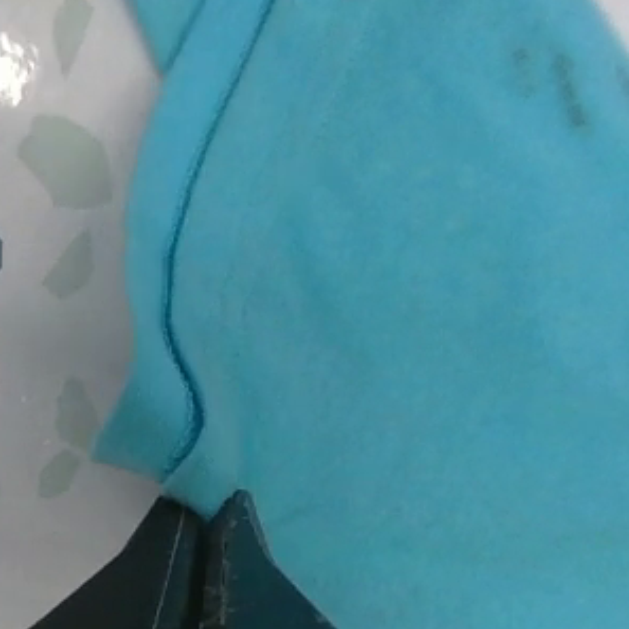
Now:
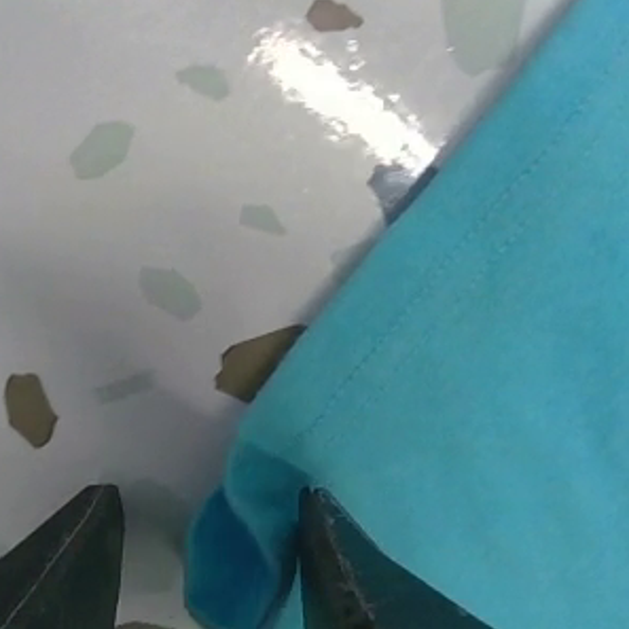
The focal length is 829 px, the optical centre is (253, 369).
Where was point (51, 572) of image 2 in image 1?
on the gripper
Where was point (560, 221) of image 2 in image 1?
hidden
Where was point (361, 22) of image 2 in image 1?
out of view
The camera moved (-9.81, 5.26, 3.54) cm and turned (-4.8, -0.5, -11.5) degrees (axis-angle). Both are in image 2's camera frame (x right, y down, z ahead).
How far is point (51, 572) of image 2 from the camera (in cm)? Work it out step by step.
Same point in image 1: it moves with the camera, so can't triangulate
Depth ≈ 10.1 cm
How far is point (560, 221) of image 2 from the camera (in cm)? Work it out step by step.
Same point in image 1: hidden, so can't triangulate
Depth ≈ 14.7 cm
